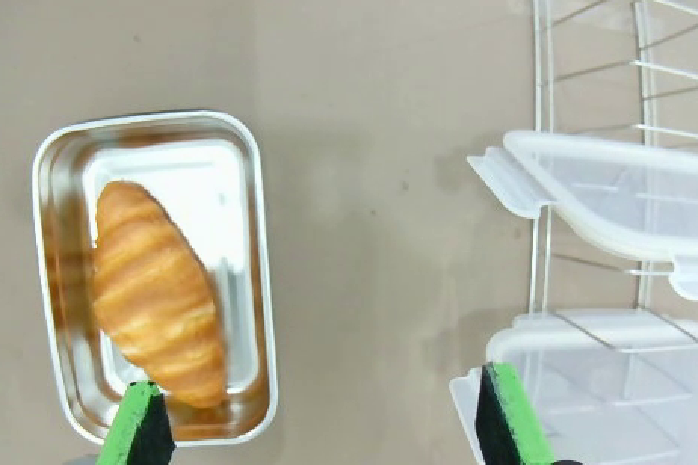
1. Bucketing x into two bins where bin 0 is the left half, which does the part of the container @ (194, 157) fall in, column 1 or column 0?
column 0
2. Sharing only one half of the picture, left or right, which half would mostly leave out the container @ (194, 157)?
right
